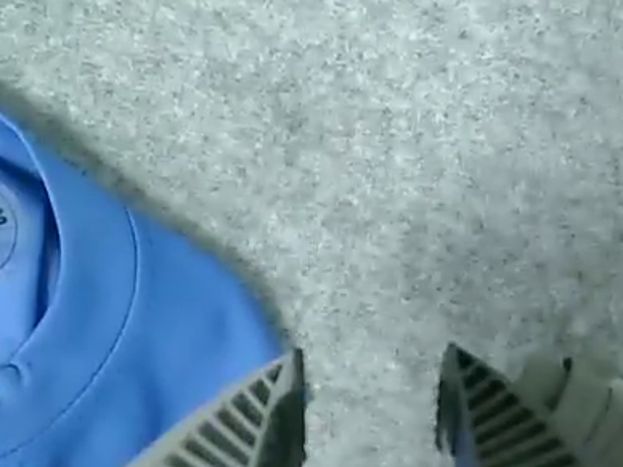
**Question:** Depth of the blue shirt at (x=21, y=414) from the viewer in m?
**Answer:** 0.170 m

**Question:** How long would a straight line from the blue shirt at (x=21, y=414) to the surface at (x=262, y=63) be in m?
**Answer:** 0.101 m

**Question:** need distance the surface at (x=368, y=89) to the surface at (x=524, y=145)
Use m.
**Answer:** 0.045 m

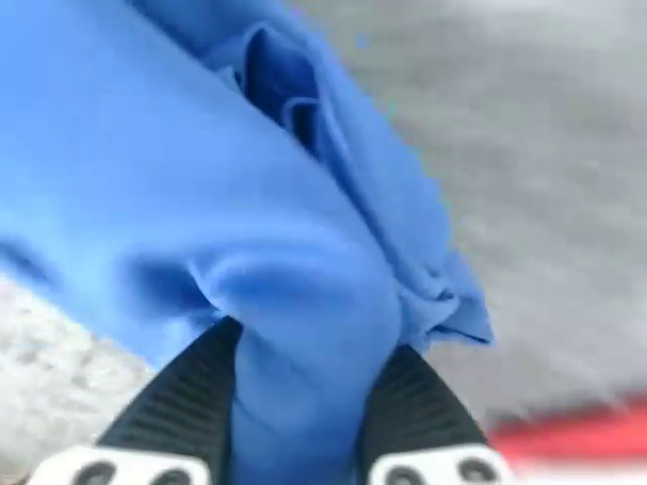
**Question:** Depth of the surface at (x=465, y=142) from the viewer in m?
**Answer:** 0.122 m

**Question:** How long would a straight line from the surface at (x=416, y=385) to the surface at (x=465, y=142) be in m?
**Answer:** 0.064 m

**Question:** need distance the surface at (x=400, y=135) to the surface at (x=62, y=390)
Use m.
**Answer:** 0.195 m

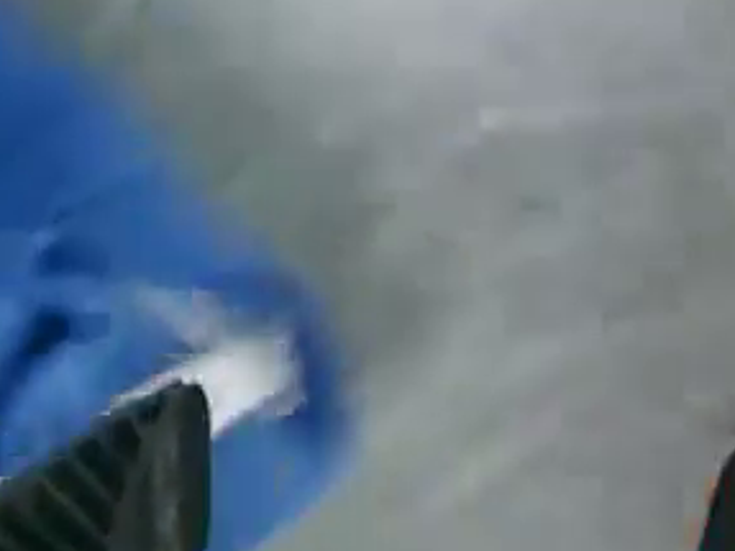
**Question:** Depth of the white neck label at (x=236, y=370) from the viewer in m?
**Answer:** 0.208 m

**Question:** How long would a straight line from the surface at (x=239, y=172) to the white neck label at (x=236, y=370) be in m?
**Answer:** 0.036 m

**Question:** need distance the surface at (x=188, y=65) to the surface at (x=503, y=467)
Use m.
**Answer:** 0.096 m

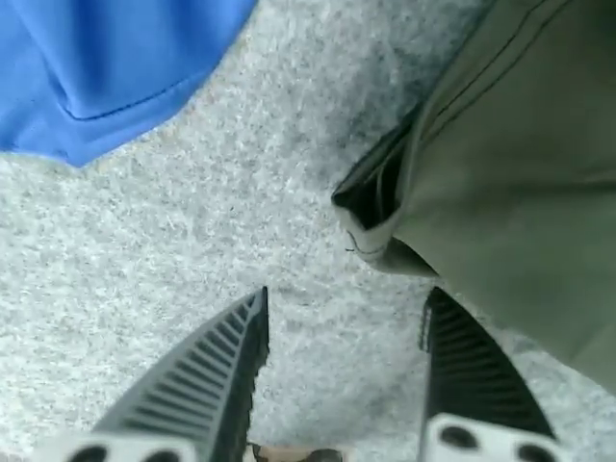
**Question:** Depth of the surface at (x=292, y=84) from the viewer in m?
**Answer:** 0.132 m

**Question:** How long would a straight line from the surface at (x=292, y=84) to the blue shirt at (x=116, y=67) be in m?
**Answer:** 0.051 m

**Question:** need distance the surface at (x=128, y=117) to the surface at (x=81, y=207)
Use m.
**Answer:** 0.041 m

